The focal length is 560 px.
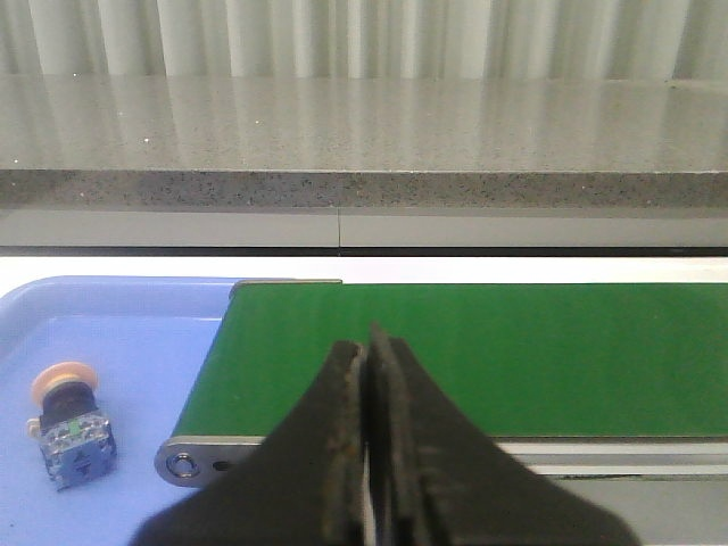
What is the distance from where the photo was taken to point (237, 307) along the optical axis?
37.5cm

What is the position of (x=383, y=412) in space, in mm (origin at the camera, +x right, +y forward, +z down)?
(3, 96, 28)

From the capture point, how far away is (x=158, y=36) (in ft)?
3.335

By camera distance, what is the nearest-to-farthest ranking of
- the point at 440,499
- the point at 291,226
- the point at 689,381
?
the point at 440,499 < the point at 689,381 < the point at 291,226

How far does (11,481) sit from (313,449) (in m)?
0.345

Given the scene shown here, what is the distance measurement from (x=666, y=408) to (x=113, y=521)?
11.69 inches

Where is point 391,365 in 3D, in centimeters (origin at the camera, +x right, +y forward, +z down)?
(0.5, 9.9, 2.1)

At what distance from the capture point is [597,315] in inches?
14.31

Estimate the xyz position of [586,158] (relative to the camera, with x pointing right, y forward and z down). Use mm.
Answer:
(234, 592, -94)

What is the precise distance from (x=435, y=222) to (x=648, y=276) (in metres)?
0.217

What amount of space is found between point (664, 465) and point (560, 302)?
0.422ft

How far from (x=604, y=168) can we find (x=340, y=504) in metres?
0.566

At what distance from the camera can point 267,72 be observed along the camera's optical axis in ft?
3.363

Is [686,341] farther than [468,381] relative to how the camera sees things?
Yes

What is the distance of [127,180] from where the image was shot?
0.563 meters

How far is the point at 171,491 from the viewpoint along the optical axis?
32.1 cm

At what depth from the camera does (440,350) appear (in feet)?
1.087

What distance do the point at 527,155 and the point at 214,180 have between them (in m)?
0.331

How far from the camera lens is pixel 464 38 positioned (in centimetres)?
98.7

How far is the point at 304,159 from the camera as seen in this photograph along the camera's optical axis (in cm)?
59.2

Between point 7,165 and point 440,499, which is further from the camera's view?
point 7,165

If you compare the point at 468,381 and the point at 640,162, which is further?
the point at 640,162

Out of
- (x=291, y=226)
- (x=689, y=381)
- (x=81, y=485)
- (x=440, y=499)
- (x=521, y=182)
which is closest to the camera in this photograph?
(x=440, y=499)
